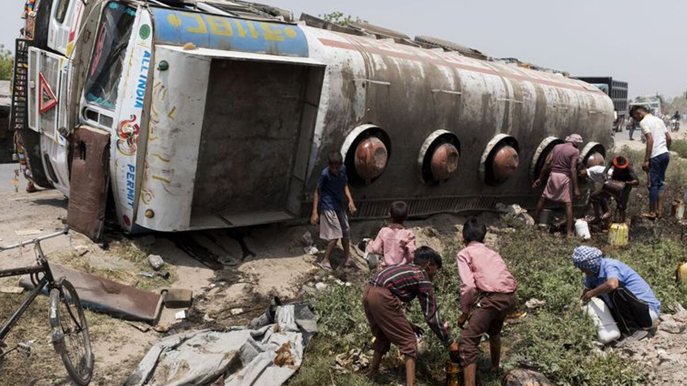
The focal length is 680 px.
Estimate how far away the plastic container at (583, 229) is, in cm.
1081.2
